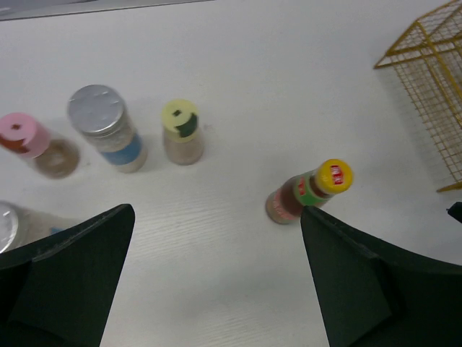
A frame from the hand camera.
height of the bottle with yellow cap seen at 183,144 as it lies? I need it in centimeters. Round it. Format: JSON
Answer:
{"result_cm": 10}
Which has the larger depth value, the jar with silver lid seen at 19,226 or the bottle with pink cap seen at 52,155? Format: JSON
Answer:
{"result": "bottle with pink cap"}
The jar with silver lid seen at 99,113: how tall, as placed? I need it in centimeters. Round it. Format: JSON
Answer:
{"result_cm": 15}
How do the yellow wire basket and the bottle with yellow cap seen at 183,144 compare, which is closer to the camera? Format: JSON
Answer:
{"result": "bottle with yellow cap"}
